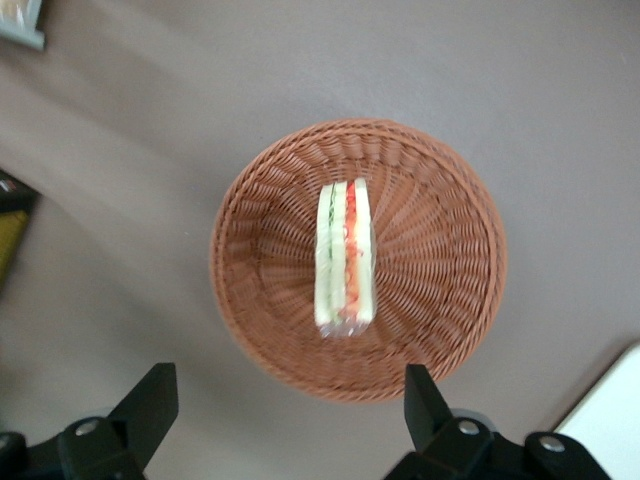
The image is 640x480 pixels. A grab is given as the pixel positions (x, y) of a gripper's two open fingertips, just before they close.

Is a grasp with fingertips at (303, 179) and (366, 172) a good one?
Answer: No

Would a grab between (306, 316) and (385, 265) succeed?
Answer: Yes

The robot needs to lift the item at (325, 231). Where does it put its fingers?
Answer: [[298, 278], [391, 266]]

